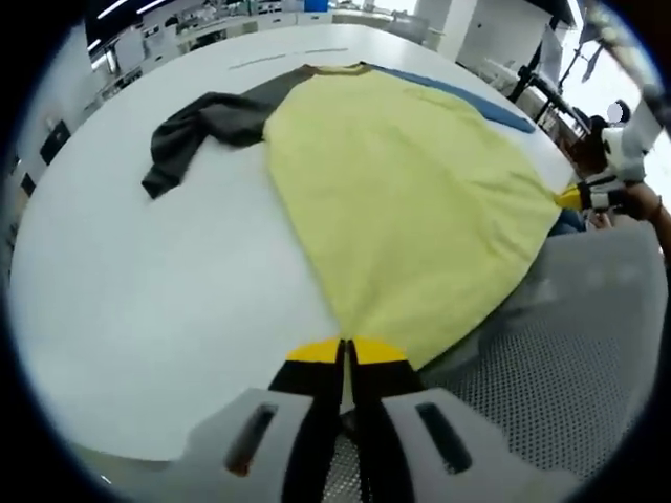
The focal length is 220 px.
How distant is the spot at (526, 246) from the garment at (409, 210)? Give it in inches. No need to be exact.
6 inches
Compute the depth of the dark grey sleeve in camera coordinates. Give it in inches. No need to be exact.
7 inches
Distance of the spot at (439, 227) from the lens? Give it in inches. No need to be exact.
7 inches
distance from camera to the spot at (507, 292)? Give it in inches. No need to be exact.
6 inches
